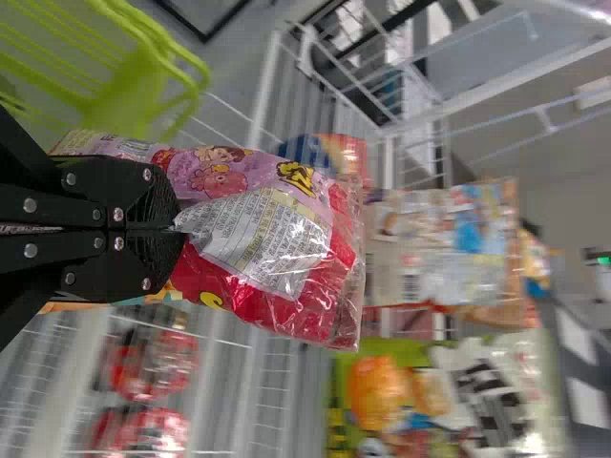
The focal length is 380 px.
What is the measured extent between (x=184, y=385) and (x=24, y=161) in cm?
61.1

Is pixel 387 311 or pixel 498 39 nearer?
pixel 387 311

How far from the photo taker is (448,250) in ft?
1.282

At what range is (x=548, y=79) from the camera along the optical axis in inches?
65.62

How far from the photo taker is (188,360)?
0.631 metres

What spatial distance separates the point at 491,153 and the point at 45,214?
184.5cm

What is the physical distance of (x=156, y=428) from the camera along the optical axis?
0.556 m

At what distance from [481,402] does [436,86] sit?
87.04 inches

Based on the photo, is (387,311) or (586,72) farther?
(586,72)

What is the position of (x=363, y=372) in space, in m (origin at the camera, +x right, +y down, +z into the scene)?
(0.052, 0.143, 0.366)

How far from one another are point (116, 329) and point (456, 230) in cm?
62.6

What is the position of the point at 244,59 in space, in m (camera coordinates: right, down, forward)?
(-0.089, -0.230, 0.514)

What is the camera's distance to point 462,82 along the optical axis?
2.066 meters

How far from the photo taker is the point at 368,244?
0.415 metres

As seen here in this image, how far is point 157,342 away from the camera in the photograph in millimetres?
603

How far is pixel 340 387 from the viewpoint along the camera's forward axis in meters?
0.367

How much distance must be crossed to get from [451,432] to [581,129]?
155.2 centimetres

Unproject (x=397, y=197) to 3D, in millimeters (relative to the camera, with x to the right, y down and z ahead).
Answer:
(99, -34, 425)

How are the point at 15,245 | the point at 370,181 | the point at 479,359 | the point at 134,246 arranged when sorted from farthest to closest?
1. the point at 370,181
2. the point at 479,359
3. the point at 134,246
4. the point at 15,245

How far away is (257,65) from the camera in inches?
74.32

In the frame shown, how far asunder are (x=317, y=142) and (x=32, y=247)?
46.8 centimetres

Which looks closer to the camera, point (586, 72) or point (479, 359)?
point (479, 359)

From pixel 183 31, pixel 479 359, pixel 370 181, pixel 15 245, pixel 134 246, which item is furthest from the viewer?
pixel 183 31
